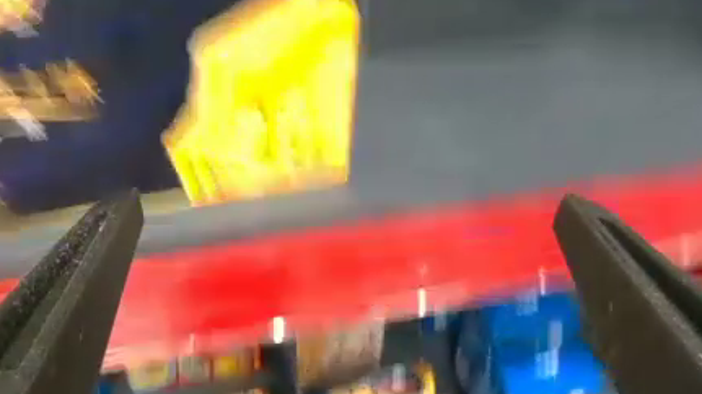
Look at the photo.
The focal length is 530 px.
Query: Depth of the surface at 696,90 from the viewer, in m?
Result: Approximately 0.287m.
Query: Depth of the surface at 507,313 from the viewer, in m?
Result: Approximately 0.532m.
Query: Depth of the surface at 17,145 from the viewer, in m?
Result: Approximately 0.174m.
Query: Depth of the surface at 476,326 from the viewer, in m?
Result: Approximately 0.552m.
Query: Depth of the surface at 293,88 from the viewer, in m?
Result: Approximately 0.195m.
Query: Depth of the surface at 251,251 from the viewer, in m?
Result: Approximately 0.200m.
